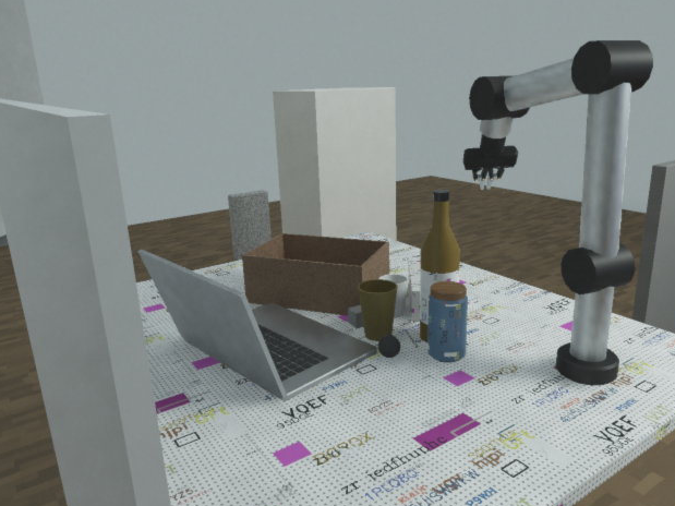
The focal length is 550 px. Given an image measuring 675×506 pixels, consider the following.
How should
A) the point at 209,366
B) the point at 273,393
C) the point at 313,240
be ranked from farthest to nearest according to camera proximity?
1. the point at 313,240
2. the point at 209,366
3. the point at 273,393

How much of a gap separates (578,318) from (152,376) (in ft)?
2.497

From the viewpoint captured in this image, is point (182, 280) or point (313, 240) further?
point (313, 240)

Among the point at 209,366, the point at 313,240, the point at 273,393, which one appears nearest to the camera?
the point at 273,393

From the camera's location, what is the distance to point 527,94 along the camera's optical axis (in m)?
0.922

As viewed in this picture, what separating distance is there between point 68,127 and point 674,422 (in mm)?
922

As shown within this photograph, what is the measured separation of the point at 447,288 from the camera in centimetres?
99.5

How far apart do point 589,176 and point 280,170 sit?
6.412 feet

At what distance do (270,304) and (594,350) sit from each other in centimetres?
69.4

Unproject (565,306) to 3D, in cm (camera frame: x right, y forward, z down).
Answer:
(51.6, 123.3, 12.3)

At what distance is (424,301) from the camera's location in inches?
42.30

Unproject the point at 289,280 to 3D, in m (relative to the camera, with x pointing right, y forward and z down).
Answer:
(-0.110, 1.265, 0.064)

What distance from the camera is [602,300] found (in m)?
0.892

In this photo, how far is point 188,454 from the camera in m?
0.797

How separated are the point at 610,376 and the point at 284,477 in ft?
1.858

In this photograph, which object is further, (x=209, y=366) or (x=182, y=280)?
(x=209, y=366)

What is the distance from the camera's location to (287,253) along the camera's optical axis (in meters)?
1.477

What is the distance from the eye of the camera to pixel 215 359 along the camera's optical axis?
3.479ft

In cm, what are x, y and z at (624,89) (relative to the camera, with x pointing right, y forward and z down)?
(42.6, 80.5, -24.2)

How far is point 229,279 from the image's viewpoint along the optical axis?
58.70 inches

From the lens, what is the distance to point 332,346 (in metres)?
1.071

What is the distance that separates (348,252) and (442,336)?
466 mm
